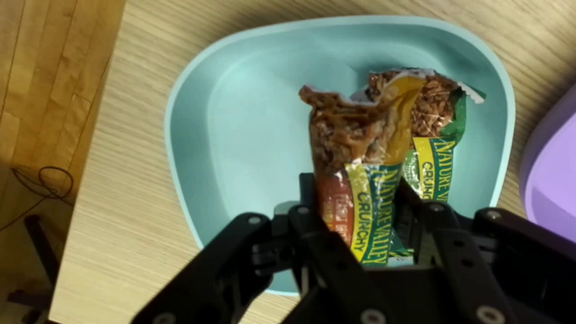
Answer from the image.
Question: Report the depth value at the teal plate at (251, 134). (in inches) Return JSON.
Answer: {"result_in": 8.3}

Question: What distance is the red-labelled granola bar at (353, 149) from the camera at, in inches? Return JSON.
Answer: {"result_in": 5.1}

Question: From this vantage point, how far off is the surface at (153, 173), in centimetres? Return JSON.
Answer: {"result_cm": 22.8}

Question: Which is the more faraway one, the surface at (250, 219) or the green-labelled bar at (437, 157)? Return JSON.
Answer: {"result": "green-labelled bar at (437, 157)"}

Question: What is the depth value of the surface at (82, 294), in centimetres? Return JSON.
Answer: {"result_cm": 29.8}

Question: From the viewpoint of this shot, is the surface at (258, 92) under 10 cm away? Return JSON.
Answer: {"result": false}

